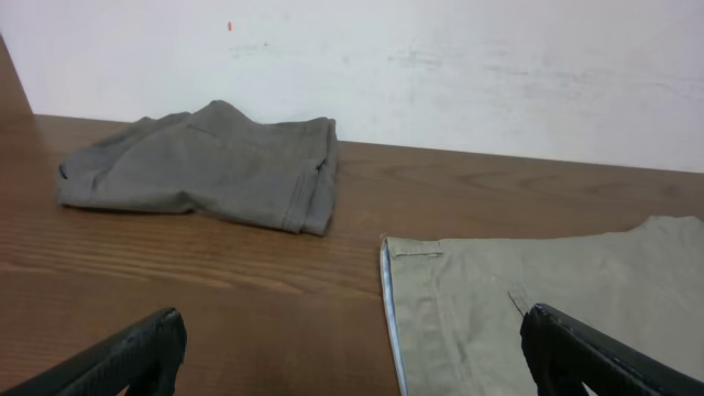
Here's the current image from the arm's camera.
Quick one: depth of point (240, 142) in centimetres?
The estimated depth of point (240, 142) from the camera is 45.2 centimetres.
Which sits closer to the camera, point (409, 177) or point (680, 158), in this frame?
In this photo, of point (409, 177) and point (680, 158), the one closer to the camera is point (409, 177).
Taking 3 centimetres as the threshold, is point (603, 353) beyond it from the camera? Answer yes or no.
Yes
